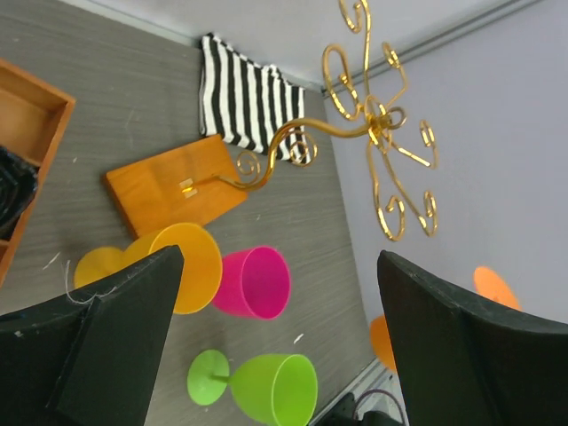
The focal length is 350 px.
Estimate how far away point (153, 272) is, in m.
0.115
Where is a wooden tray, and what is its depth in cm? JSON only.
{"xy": [36, 110], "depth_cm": 39.1}
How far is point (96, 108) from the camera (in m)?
0.448
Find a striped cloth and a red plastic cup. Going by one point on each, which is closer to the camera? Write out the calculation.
Striped cloth: at (249, 99), depth ≈ 67.4 cm
Red plastic cup: at (255, 288), depth ≈ 44.3 cm
Compare the depths: 44.3 < 67.4
Closer to the camera: red plastic cup
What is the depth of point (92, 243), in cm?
41.6
